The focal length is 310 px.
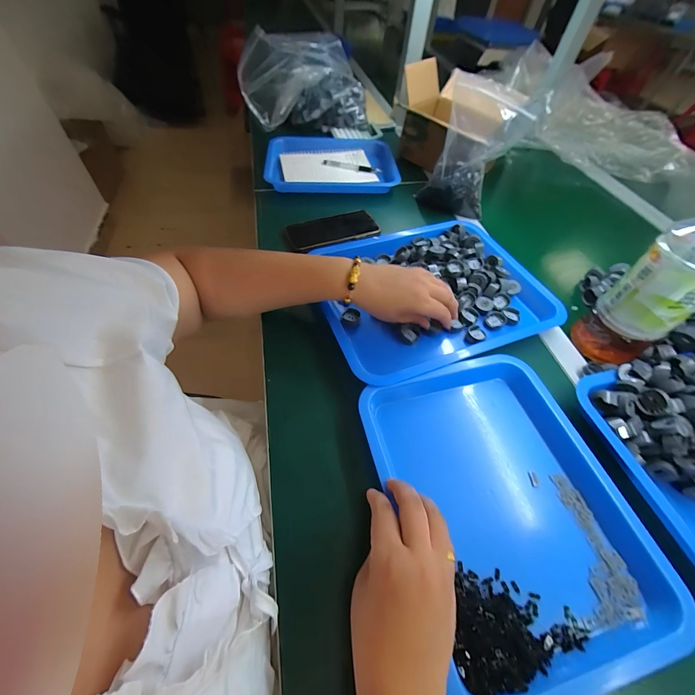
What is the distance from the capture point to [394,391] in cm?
36.8

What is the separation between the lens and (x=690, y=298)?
338 millimetres

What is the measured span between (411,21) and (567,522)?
3.041 ft

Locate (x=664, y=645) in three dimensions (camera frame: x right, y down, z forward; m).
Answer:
(0.246, 0.231, 0.240)

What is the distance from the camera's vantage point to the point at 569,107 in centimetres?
85.3

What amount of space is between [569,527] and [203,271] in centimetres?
49.5

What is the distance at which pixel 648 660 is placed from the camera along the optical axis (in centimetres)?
23.4

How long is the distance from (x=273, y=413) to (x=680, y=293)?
0.471 m

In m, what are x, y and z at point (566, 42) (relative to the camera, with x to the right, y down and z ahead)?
(0.540, -0.751, 0.763)

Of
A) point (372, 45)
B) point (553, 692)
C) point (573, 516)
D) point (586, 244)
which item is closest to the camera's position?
point (553, 692)

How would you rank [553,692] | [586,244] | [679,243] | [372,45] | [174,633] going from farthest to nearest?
[372,45]
[586,244]
[679,243]
[553,692]
[174,633]

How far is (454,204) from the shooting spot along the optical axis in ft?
1.955

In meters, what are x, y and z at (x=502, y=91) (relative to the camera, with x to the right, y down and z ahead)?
(0.233, -0.385, 0.465)

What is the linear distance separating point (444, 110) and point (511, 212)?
594 millimetres

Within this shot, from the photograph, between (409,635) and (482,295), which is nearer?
(409,635)

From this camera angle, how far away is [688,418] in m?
0.325

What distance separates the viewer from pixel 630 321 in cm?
38.2

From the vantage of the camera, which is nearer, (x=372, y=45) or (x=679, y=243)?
(x=679, y=243)

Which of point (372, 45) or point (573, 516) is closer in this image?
point (573, 516)

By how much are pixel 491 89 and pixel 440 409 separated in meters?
0.483

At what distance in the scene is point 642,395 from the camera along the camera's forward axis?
1.133 feet

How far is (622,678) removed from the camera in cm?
22.7

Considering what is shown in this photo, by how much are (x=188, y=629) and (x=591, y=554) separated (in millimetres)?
350
